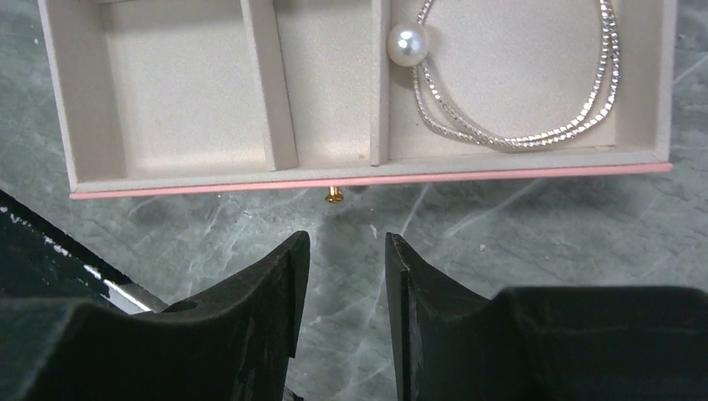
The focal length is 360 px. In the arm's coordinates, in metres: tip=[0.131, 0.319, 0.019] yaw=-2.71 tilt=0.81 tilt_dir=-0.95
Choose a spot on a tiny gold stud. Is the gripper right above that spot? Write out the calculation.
Tiny gold stud: pixel (335, 196)
Going straight down, the gripper lands at: (352, 239)
Error right in the picture ~ -0.002 m
Error up in the picture ~ 0.021 m
Picture right, in the arm's axes = (cos(yaw), sin(yaw)) = (cos(-2.71), sin(-2.71)) = (-0.908, -0.418)
Picture up, in the arm's axes = (-sin(yaw), cos(yaw)) = (0.418, -0.908)
Move = error right * picture right + error up * picture up = -0.002 * (-0.908, -0.418) + 0.021 * (0.418, -0.908) = (0.011, -0.018) m
Target = tip + move = (0.131, 0.319) + (0.011, -0.018) = (0.142, 0.301) m
Distance to move = sqrt(0.011**2 + (-0.018)**2) = 0.021 m
Lined up (within 0.02 m)? 0.021 >= 0.02, so no
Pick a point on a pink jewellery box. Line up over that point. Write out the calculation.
Pink jewellery box: pixel (227, 95)
Going straight down, the gripper lands at: (352, 239)
Error right in the picture ~ -0.053 m
Error up in the picture ~ 0.063 m
Picture right, in the arm's axes = (cos(yaw), sin(yaw)) = (cos(-2.71), sin(-2.71)) = (-0.908, -0.418)
Picture up, in the arm's axes = (-sin(yaw), cos(yaw)) = (0.418, -0.908)
Move = error right * picture right + error up * picture up = -0.053 * (-0.908, -0.418) + 0.063 * (0.418, -0.908) = (0.074, -0.035) m
Target = tip + move = (0.131, 0.319) + (0.074, -0.035) = (0.205, 0.284) m
Distance to move = sqrt(0.074**2 + (-0.035)**2) = 0.082 m
Lined up to begin with (within 0.02 m)? 0.082 >= 0.02, so no
